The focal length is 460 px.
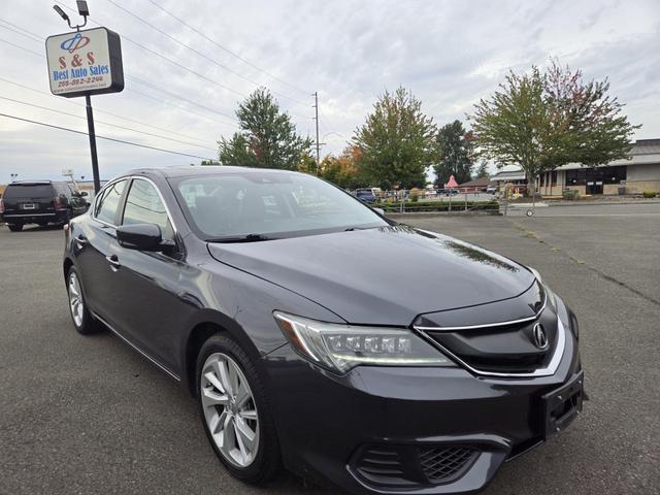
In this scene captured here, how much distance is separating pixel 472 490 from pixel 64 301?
5.67 meters

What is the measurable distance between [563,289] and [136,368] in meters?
5.04

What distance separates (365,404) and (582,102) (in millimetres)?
44944

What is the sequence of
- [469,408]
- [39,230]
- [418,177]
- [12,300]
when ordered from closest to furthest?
[469,408], [12,300], [39,230], [418,177]

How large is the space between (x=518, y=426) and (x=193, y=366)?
64.8 inches

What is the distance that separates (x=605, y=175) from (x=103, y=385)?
50.5 m

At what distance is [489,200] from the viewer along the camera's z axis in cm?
2325

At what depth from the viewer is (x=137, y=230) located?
2666 mm

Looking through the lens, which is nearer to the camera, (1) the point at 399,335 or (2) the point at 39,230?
(1) the point at 399,335

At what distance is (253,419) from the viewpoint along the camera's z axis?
2.09 meters

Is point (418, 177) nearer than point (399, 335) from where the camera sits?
No

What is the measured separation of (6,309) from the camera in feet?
18.0

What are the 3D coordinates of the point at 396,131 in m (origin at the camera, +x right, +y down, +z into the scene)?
(4.59, -8.01, 32.09)

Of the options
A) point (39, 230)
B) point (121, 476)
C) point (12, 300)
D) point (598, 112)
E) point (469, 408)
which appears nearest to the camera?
point (469, 408)

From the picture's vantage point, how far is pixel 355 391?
5.58 ft

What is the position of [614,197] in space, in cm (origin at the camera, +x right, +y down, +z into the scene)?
(2387, -420, 3903)

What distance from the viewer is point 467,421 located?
67.2 inches

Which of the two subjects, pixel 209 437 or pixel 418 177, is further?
pixel 418 177

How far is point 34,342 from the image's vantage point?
4.30m

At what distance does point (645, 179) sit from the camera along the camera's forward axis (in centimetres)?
4344

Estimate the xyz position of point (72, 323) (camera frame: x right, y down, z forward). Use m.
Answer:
(-2.70, 0.79, 4.87)

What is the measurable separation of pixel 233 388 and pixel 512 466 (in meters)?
1.41

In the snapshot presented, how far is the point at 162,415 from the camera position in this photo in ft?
9.47
